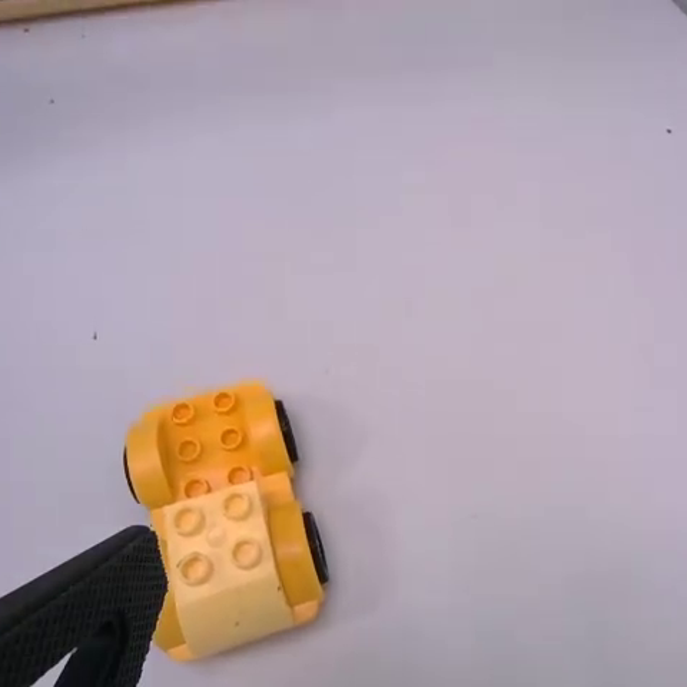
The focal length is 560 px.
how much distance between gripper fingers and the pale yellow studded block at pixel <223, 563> The gap is 0.110 metres.
